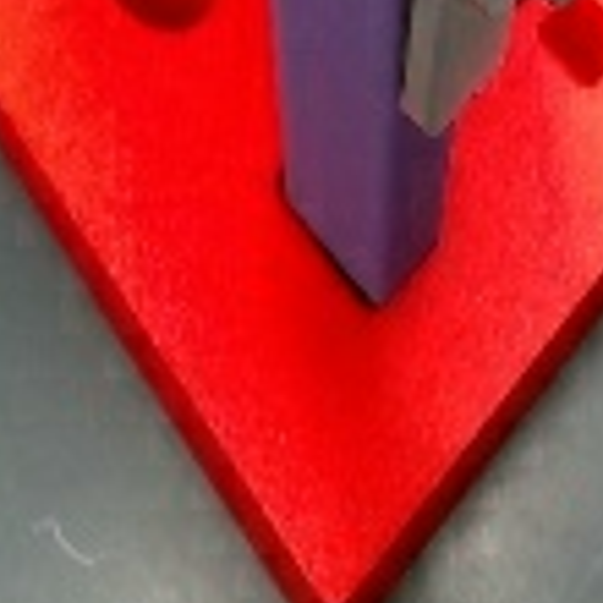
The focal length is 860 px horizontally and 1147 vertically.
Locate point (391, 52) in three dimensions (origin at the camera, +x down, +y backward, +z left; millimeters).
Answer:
(-29, -131, -14)

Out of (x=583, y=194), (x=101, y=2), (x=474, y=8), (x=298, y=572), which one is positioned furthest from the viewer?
(x=101, y=2)

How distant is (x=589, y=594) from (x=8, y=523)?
0.148 m

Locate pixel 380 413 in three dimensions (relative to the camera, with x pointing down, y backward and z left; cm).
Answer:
(1.7, -18.3, -1.7)

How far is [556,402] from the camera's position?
23.6 cm

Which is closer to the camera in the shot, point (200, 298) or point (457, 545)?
point (200, 298)

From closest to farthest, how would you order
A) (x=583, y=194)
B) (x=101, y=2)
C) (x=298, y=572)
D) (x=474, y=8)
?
(x=474, y=8) → (x=298, y=572) → (x=583, y=194) → (x=101, y=2)

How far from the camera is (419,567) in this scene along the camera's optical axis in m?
0.223

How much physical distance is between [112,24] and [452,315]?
10.3 centimetres

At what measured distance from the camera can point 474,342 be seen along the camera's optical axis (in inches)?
7.41

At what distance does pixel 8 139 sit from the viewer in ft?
0.751

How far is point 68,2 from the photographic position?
8.66 inches

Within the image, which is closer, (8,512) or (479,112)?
(479,112)

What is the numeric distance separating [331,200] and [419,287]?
0.098 feet

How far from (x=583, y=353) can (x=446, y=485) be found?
70 millimetres

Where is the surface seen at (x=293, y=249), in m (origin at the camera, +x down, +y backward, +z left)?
(-0.009, -0.196, 0.002)

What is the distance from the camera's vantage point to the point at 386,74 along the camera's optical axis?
135mm

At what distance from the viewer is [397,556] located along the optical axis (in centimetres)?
19.6

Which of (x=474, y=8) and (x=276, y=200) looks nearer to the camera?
(x=474, y=8)

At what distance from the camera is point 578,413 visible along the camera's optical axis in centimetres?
23.5

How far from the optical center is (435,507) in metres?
0.199

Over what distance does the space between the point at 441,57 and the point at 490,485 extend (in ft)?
0.417
